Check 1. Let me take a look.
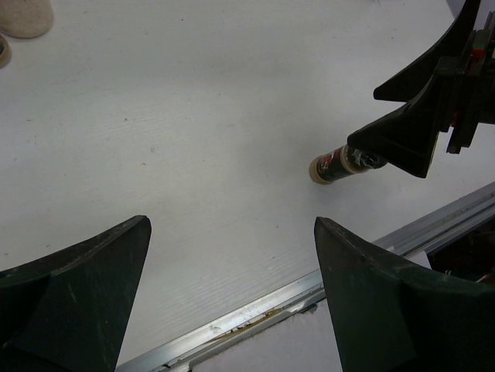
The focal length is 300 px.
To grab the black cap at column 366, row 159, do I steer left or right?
Right
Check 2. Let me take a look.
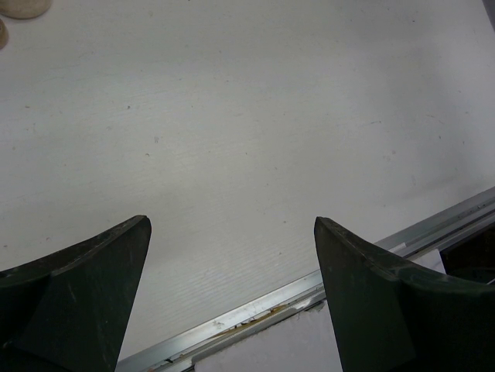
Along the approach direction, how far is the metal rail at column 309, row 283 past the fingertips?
Around 6.2 cm
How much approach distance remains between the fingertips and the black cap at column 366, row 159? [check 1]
Around 14.4 cm
